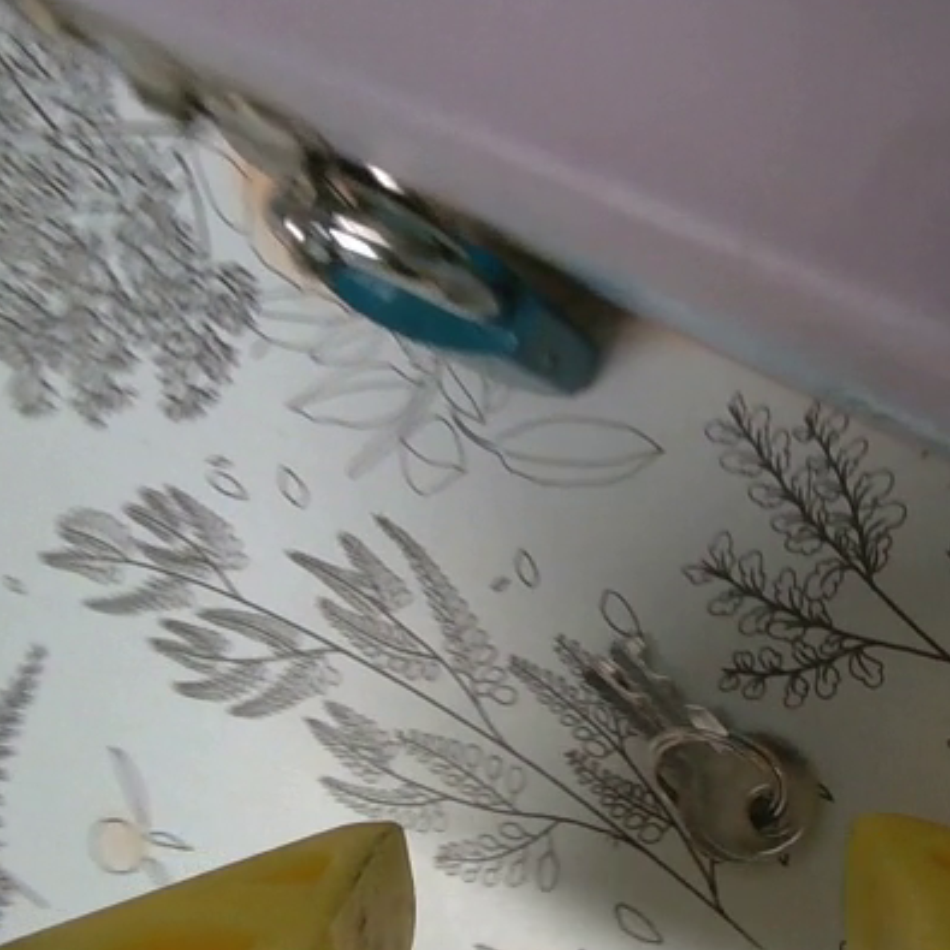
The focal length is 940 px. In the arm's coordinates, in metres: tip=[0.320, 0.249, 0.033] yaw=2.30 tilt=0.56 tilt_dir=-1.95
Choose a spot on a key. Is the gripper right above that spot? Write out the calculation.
Key: pixel (710, 775)
Where the gripper would land: (667, 812)
Gap right in the image ≈ 0.005 m
Gap up in the image ≈ 0.005 m
Image right, in the arm's axes = (cos(yaw), sin(yaw)) = (cos(2.30), sin(2.30)) = (-0.666, 0.746)
Image up, in the arm's axes = (-sin(yaw), cos(yaw)) = (-0.746, -0.666)
Move = gap right × image right + gap up × image up = 0.005 × (-0.666, 0.746) + 0.005 × (-0.746, -0.666) = (-0.007, 0.000) m
Target = tip + move = (0.320, 0.249) + (-0.007, 0.000) = (0.313, 0.249) m
Distance to move = √((-0.007)² + 0.000²) = 0.007 m
Lined up (within 0.02 m)? 0.007 < 0.02, so yes
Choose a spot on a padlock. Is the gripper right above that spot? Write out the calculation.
Padlock: pixel (453, 309)
Where the gripper would land: (667, 812)
Gap right in the image ≈ -0.011 m
Gap up in the image ≈ 0.053 m
Image right, in the arm's axes = (cos(yaw), sin(yaw)) = (cos(2.30), sin(2.30)) = (-0.666, 0.746)
Image up, in the arm's axes = (-sin(yaw), cos(yaw)) = (-0.746, -0.666)
Move = gap right × image right + gap up × image up = -0.011 × (-0.666, 0.746) + 0.053 × (-0.746, -0.666) = (-0.032, -0.044) m
Target = tip + move = (0.320, 0.249) + (-0.032, -0.044) = (0.288, 0.205) m
Distance to move = √((-0.032)² + (-0.044)²) = 0.054 m
Lined up (within 0.02 m)? 0.054 ≥ 0.02, so no
